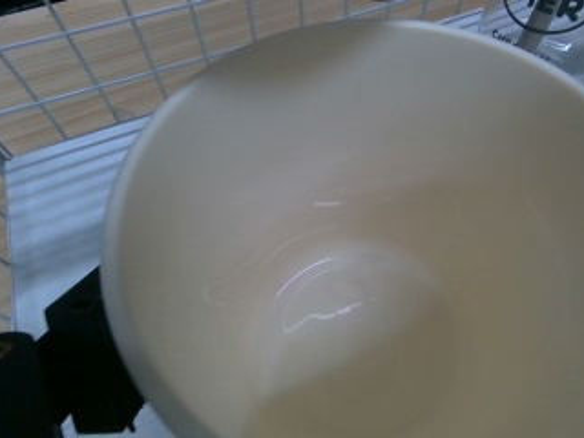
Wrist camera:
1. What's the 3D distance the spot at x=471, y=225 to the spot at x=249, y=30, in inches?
8.4 in
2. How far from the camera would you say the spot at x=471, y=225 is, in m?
0.100 m
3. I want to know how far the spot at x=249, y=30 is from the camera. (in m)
0.258 m
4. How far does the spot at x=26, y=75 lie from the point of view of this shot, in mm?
251 mm
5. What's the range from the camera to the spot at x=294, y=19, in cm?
26.3 cm
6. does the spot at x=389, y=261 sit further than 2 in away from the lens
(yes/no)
Yes
